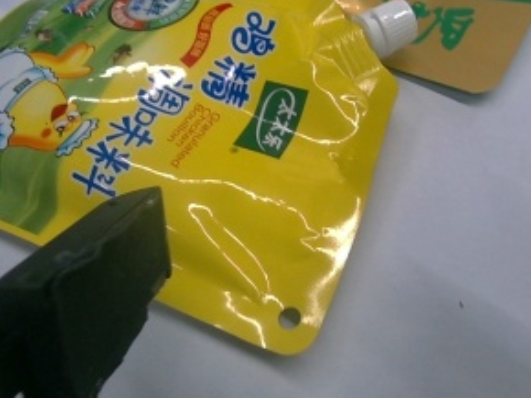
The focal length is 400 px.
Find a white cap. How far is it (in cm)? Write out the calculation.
Pixel: (387, 21)
Opposite edges: (367, 38), (411, 11)
Apparent span = √((411 - 367)² + (38 - 11)²) = 52 px
Physical span ≈ 2.2 cm
Depth = focal length · physical span / apparent span = 400 · 2.2 / 52 = 16.9 cm
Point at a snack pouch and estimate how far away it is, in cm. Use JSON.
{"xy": [204, 88], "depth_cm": 15.9}
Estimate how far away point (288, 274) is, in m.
0.13
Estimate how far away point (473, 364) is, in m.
0.12
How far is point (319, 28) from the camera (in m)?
0.17
